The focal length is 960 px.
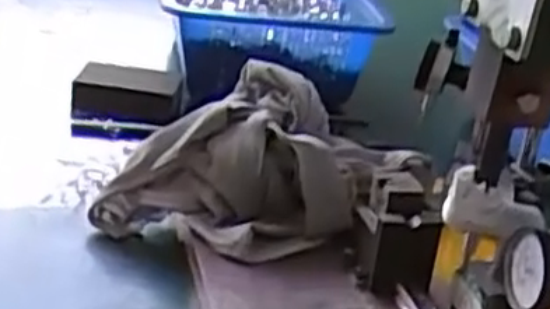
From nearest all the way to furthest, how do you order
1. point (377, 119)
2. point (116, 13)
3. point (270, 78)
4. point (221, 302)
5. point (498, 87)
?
point (498, 87), point (221, 302), point (270, 78), point (377, 119), point (116, 13)

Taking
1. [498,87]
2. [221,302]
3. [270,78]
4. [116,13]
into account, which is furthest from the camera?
[116,13]

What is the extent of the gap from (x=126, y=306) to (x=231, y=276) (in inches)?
2.74

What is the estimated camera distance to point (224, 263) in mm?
622

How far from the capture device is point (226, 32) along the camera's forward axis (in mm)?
916

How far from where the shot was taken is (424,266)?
604 mm

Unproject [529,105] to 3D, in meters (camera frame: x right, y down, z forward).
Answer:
(0.111, -0.021, 0.421)

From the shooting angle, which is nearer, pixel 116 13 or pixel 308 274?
pixel 308 274

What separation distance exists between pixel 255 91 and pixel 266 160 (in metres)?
0.07

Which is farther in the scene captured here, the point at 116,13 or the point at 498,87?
the point at 116,13

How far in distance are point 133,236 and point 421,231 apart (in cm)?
22.0

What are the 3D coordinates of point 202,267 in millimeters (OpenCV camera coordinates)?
(-47, 74, 620)

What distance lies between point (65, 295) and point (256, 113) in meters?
0.19

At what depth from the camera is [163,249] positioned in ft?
2.28

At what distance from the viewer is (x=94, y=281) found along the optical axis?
2.099 ft

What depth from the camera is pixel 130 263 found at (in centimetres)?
67.2

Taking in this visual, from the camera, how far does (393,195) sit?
0.61m

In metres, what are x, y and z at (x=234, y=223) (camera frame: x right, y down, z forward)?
(-0.028, 0.048, 0.670)

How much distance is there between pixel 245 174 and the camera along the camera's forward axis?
2.219 feet

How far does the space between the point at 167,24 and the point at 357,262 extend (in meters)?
0.58

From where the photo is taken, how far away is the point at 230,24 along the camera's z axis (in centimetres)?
90.4

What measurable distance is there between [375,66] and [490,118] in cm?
48.3

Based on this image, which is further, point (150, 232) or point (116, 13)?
point (116, 13)
